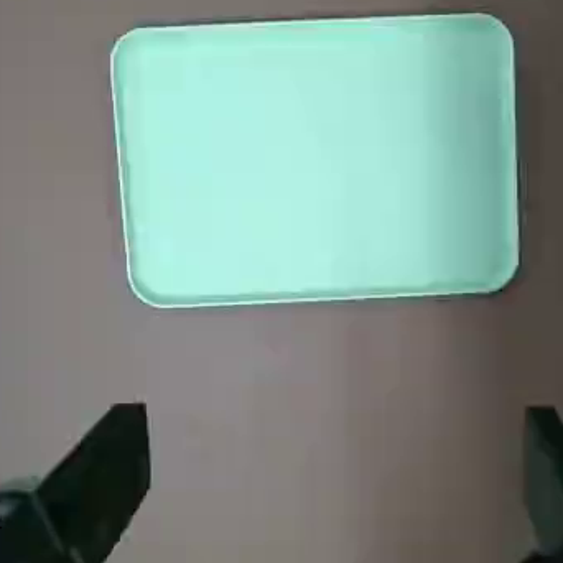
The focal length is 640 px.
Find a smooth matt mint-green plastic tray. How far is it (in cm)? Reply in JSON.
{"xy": [307, 158], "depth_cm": 62.5}
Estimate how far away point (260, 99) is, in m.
0.618
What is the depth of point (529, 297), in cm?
64.3
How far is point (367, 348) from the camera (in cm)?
64.5
